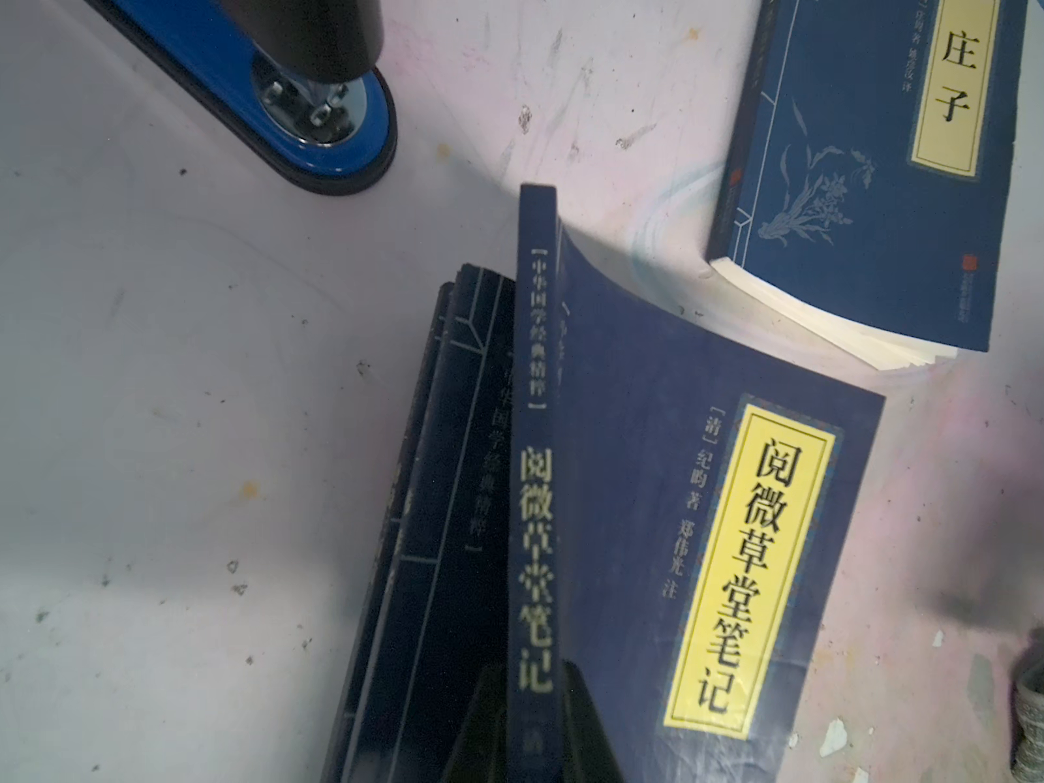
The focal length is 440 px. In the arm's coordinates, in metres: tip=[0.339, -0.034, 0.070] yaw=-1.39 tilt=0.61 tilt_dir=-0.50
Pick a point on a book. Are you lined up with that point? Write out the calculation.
Book: pixel (661, 475)
Going straight down, the gripper lands at: (505, 636)
Gap right in the image ≈ 0.042 m
Gap up in the image ≈ 0.036 m
Image right, in the arm's axes = (cos(yaw), sin(yaw)) = (cos(-1.39), sin(-1.39)) = (0.180, -0.984)
Image up, in the arm's axes = (-sin(yaw), cos(yaw)) = (0.984, 0.180)
Move = gap right * image right + gap up * image up = 0.042 * (0.180, -0.984) + 0.036 * (0.984, 0.180) = (0.043, -0.035) m
New position = tip + move = (0.339, -0.034) + (0.043, -0.035) = (0.382, -0.069) m
Length of the move = sqrt(0.043^2 + (-0.035)^2) = 0.055 m
Lined up (within 0.02 m)? 0.055 >= 0.02, so no
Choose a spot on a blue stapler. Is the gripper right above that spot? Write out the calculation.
Blue stapler: pixel (293, 101)
Going straight down, the gripper lands at: (505, 636)
Gap right in the image ≈ -0.047 m
Gap up in the image ≈ 0.130 m
Image right, in the arm's axes = (cos(yaw), sin(yaw)) = (cos(-1.39), sin(-1.39)) = (0.180, -0.984)
Image up, in the arm's axes = (-sin(yaw), cos(yaw)) = (0.984, 0.180)
Move = gap right * image right + gap up * image up = -0.047 * (0.180, -0.984) + 0.130 * (0.984, 0.180) = (0.119, 0.070) m
New position = tip + move = (0.339, -0.034) + (0.119, 0.070) = (0.458, 0.036) m
Length of the move = sqrt(0.119^2 + 0.070^2) = 0.138 m
Lined up (within 0.02 m)? 0.138 >= 0.02, so no
